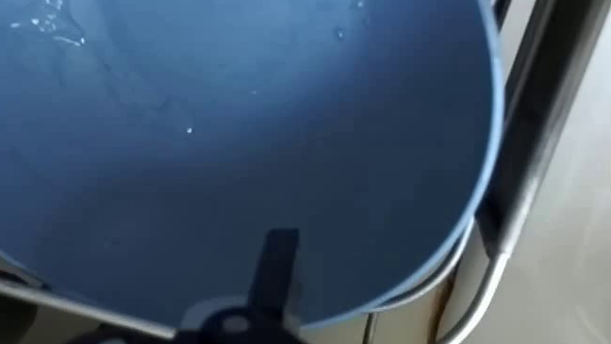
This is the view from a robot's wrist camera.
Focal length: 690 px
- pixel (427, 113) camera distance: 0.188 metres
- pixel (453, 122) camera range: 0.179 metres
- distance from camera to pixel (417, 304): 0.326 metres
